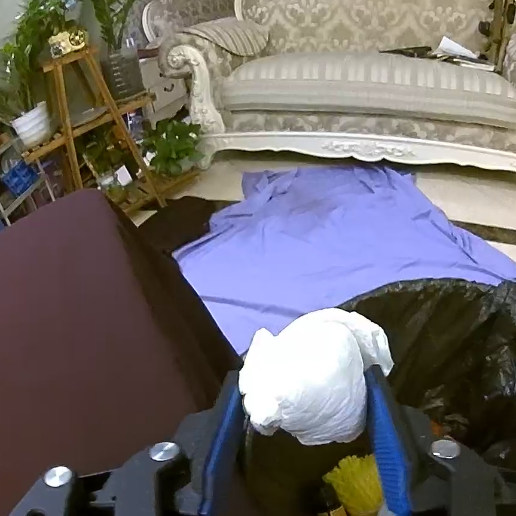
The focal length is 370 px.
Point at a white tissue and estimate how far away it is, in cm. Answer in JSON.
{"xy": [299, 378], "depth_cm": 10.2}
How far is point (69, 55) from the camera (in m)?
0.874
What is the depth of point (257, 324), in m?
0.975
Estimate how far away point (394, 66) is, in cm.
121.4
